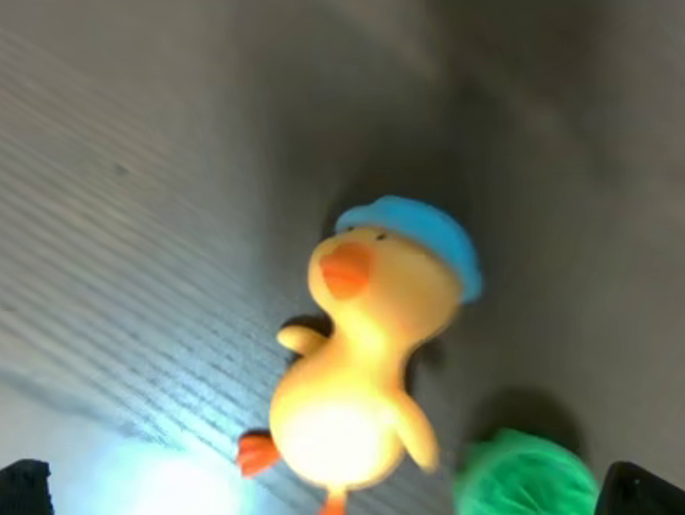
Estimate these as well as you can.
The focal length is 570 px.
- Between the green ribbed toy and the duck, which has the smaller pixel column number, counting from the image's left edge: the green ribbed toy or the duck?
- The duck
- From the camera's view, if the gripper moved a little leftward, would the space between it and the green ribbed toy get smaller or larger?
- Larger
